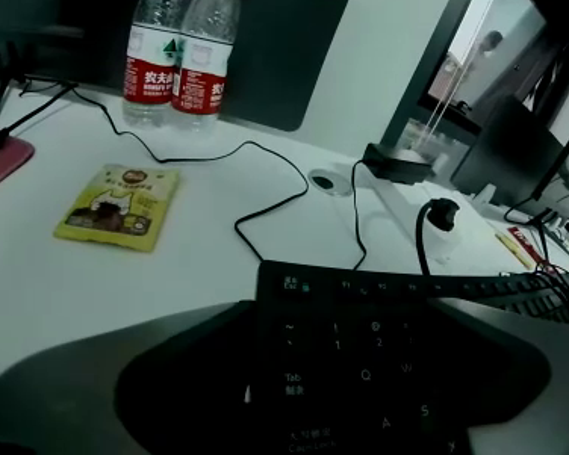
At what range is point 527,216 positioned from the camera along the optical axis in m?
0.444

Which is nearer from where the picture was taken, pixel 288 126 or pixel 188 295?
pixel 188 295

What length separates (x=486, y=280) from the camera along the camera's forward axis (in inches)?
4.77

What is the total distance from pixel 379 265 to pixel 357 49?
1.626ft

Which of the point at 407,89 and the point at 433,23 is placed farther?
the point at 407,89

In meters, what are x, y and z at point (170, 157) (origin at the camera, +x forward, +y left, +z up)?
(0.238, 0.126, 0.071)

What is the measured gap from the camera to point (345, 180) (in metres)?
0.308

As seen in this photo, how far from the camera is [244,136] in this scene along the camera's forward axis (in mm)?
326

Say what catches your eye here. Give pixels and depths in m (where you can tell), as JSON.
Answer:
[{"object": "black keyboard", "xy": [366, 366], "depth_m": 0.091}, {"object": "yellow packet", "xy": [121, 206]}]

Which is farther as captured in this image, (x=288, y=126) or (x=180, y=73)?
(x=288, y=126)

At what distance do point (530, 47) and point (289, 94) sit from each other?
3.656ft

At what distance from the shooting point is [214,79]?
237 mm

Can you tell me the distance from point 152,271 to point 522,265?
0.496m

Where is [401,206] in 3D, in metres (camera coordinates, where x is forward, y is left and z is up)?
(0.262, -0.147, 0.024)

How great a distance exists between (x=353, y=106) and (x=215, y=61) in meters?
0.399

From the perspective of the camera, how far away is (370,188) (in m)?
0.312

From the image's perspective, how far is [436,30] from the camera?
386 millimetres

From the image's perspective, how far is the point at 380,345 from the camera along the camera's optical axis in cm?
9.7
